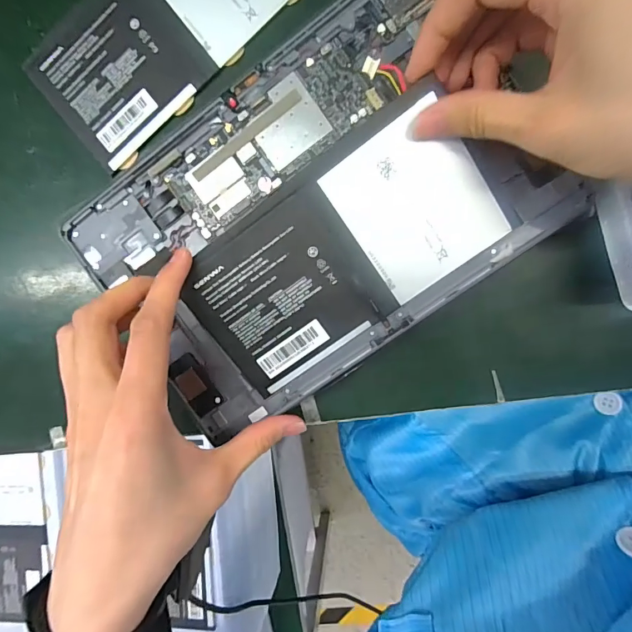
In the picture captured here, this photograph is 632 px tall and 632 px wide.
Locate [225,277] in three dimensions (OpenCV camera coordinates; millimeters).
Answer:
(-49, -21, 229)

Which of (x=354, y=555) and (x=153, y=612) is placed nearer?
(x=153, y=612)

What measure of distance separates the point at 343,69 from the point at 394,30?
0.033m

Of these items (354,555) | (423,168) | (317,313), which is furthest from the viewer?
(354,555)

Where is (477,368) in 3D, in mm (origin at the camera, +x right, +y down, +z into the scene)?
(102, 33, 262)

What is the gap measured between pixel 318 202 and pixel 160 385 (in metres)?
0.120

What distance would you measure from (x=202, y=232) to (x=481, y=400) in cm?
19.9

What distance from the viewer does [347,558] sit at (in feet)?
3.341

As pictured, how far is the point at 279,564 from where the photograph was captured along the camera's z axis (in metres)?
0.519

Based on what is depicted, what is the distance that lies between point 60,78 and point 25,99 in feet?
0.096

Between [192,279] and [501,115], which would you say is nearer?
[501,115]

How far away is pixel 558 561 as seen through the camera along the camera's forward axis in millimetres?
237

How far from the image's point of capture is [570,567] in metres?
0.237

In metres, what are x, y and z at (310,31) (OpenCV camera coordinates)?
(-0.003, -0.153, 0.224)

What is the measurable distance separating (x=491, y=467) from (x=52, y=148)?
39.8cm

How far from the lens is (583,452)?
316 mm

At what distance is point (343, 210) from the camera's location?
219 mm

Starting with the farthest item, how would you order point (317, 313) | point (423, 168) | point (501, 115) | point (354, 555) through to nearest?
point (354, 555), point (317, 313), point (423, 168), point (501, 115)

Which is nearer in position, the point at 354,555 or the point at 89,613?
the point at 89,613

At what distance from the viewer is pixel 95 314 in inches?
7.94

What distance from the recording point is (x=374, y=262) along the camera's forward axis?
0.747ft

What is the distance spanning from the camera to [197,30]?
253 mm

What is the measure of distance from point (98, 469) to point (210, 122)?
0.189m
